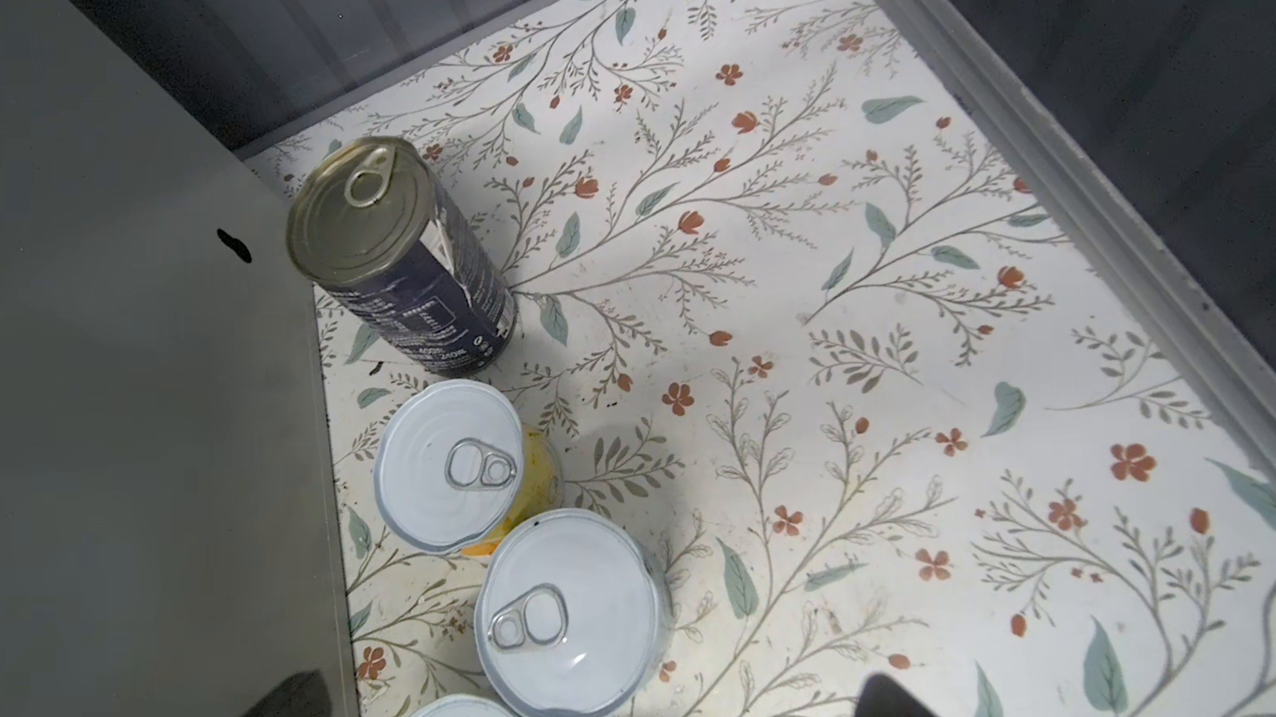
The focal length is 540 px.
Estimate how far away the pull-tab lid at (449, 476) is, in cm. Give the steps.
True span ≈ 7.3 cm
Edges: (449, 381), (449, 551)
Apparent span = 551 − 381 = 170 px
Distance = focal length × true span / apparent span = 540 × 7.3 / 170 = 23.2 cm
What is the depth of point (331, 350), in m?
0.358
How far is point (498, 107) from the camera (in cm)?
39.5
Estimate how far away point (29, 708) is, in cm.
15.1
